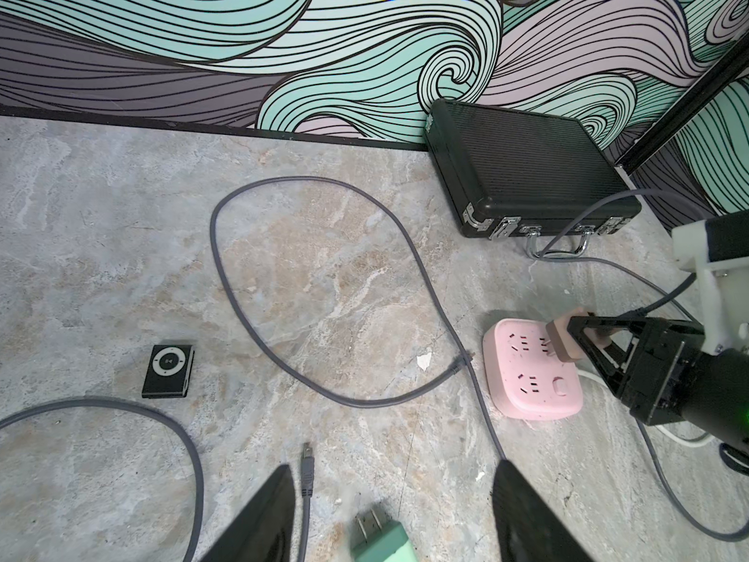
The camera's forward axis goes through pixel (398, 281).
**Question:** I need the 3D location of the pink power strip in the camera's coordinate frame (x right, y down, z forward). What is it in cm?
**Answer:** (14.5, 9.0, 32.8)

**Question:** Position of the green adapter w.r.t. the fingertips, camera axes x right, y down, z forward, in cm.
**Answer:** (-0.6, 12.7, 13.7)

